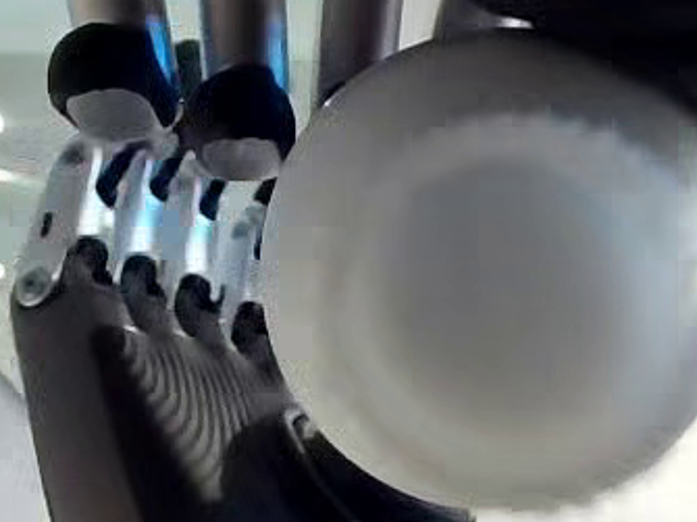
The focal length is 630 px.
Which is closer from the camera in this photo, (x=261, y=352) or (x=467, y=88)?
(x=467, y=88)

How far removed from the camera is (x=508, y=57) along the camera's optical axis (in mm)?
66

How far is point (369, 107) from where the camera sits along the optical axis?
70mm

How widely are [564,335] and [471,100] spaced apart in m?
0.027

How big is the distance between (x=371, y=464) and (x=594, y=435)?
0.026 metres

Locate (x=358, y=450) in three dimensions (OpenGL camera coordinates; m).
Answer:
(0.001, -0.023, -0.079)

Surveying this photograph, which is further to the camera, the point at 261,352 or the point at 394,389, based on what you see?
the point at 261,352

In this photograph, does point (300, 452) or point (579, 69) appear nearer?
point (579, 69)

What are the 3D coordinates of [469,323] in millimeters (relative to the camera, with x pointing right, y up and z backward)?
(13, -7, -71)

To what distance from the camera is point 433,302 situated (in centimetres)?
7.1

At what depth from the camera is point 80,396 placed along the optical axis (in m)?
0.101

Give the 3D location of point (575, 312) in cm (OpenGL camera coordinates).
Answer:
(2.4, -0.5, -7.0)

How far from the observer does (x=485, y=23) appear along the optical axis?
0.248 ft

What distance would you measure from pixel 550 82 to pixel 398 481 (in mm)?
49

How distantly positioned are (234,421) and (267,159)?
0.052 metres

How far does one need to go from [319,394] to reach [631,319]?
0.036 meters

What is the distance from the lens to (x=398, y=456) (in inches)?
2.98

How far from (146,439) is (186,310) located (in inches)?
1.21

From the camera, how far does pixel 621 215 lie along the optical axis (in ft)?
0.221

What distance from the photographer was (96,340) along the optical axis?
0.105 metres

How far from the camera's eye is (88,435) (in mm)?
99
